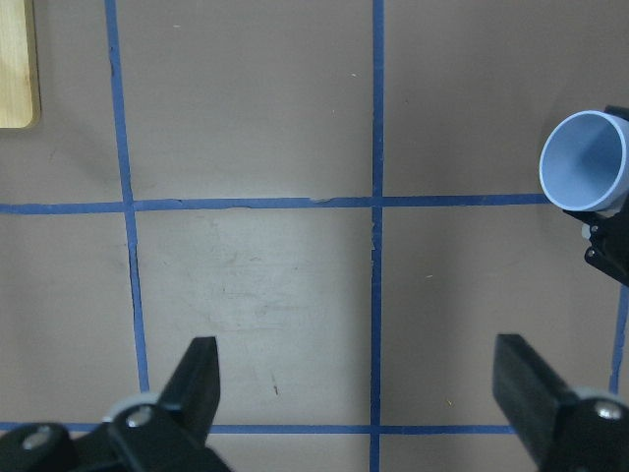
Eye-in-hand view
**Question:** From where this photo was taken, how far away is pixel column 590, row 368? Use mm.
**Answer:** 459

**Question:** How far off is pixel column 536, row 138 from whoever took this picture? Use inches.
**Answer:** 16.5

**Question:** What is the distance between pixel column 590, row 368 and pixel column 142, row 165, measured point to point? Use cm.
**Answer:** 48.3

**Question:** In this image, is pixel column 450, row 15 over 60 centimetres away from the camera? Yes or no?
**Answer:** No.

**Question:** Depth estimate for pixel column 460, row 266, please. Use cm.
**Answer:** 44.4

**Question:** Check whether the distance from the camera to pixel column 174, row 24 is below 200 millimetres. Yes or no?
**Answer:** No.

